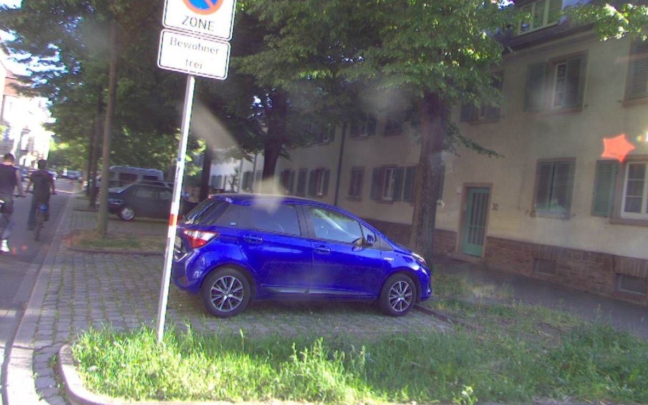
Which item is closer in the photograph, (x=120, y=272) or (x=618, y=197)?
(x=120, y=272)

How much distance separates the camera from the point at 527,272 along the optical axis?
1513 centimetres

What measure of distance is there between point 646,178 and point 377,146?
1252 centimetres

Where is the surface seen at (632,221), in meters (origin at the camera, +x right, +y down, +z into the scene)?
(7.30, 0.43, 12.69)

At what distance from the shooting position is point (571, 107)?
14.4 metres

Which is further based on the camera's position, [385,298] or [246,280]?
[385,298]

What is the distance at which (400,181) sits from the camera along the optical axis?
71.1 ft

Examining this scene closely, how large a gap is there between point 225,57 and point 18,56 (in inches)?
823

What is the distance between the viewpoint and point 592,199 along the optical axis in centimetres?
1358

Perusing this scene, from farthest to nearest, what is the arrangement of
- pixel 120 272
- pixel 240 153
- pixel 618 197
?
pixel 240 153 > pixel 618 197 > pixel 120 272

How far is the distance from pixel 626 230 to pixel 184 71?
1160 cm

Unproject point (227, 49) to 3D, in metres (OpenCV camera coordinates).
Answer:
(-0.86, -1.32, 4.84)

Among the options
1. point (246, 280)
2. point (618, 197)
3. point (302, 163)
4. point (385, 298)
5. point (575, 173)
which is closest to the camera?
point (246, 280)

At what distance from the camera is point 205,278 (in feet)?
21.0

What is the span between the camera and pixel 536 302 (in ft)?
35.9

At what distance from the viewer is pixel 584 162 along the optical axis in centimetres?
1388

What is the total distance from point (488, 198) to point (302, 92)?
384 inches

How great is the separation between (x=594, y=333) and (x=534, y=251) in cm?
760

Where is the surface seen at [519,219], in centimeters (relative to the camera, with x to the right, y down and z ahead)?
(569, 48, 1568)

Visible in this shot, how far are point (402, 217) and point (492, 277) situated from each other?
273 inches

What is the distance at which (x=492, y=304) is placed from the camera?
977 centimetres

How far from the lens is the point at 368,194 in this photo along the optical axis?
24.0 m

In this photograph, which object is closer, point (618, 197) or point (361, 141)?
point (618, 197)
